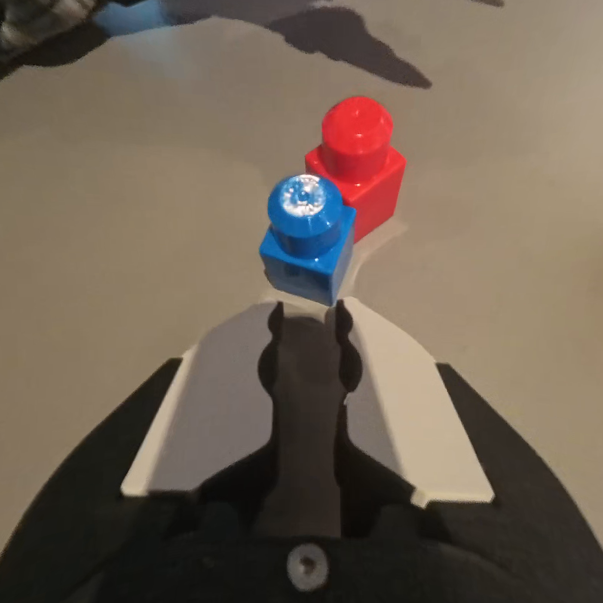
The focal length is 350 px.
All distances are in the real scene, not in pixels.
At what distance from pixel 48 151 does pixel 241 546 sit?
0.256 meters

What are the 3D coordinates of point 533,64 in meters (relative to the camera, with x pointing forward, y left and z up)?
(0.211, -0.136, 0.137)

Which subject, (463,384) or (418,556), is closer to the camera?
(418,556)

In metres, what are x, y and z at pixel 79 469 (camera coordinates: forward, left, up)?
(0.064, 0.042, -0.032)

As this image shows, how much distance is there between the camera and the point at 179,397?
0.081 metres

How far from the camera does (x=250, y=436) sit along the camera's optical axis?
71 millimetres

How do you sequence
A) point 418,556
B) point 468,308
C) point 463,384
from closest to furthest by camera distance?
point 418,556
point 463,384
point 468,308

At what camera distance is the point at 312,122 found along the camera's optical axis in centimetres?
21.0

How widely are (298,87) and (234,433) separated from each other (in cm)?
21.6

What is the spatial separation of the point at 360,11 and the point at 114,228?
8.21 inches

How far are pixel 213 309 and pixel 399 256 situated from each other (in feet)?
0.315

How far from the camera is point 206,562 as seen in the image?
47 millimetres

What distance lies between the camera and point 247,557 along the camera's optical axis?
4.7cm

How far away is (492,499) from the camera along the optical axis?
0.059 metres

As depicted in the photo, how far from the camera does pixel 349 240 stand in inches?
5.71

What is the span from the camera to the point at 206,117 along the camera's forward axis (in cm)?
21.9

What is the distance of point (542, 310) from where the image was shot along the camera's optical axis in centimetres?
15.8

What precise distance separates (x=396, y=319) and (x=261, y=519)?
105mm

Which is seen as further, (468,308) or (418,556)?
(468,308)

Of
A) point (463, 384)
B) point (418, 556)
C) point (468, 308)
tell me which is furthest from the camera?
point (468, 308)

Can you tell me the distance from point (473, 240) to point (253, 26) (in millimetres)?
202

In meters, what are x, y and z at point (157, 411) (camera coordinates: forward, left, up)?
(0.077, 0.032, -0.025)
